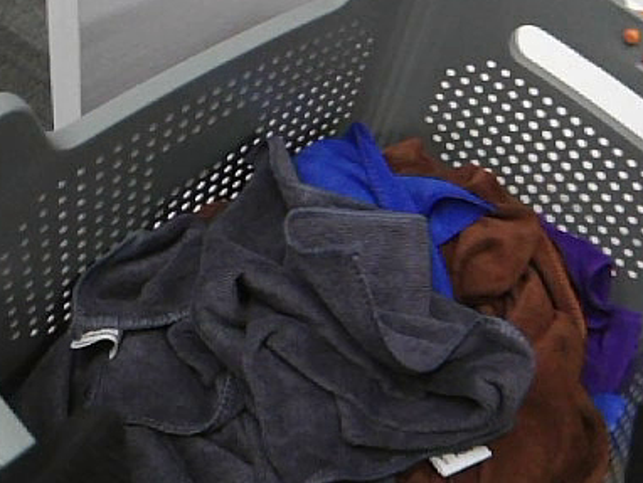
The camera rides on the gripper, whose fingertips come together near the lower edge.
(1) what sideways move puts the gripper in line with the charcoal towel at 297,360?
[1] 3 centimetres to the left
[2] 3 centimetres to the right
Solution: [1] 3 centimetres to the left
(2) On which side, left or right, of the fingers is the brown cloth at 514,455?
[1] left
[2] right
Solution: [2] right
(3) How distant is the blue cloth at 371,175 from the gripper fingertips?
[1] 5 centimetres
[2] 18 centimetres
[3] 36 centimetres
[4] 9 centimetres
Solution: [3] 36 centimetres
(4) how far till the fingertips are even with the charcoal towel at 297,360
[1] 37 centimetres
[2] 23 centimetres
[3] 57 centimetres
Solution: [2] 23 centimetres
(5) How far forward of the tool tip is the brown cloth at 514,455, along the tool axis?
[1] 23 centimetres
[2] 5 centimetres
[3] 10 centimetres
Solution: [1] 23 centimetres
